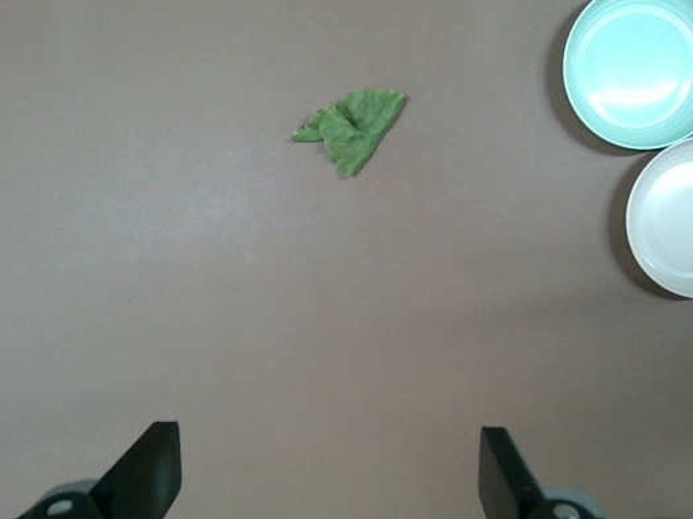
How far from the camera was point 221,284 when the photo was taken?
66.0cm

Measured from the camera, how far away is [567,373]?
64.5 centimetres

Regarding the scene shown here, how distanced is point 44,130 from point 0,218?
128 mm

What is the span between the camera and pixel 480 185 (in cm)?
63.1

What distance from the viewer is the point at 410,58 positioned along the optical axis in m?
0.623

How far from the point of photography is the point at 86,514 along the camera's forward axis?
0.105 metres

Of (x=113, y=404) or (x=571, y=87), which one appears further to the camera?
(x=113, y=404)

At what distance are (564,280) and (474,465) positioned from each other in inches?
10.57

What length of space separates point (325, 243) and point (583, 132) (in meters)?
0.349

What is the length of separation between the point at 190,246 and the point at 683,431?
0.681 meters

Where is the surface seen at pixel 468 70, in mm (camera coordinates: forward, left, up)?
(620, -151, 233)

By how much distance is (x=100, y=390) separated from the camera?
2.234 ft

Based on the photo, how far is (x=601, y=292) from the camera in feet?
2.080

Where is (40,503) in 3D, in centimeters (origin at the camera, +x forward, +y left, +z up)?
(10.8, 6.4, -5.1)

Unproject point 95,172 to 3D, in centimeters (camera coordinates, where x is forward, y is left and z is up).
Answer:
(65.7, 32.0, 11.1)

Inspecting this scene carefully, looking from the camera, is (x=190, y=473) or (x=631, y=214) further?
(x=190, y=473)

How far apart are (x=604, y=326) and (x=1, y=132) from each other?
80.8 centimetres

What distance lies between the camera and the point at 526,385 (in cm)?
64.9

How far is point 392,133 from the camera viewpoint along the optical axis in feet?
2.074

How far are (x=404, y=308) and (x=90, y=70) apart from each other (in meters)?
0.497

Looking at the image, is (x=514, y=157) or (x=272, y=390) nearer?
(x=514, y=157)
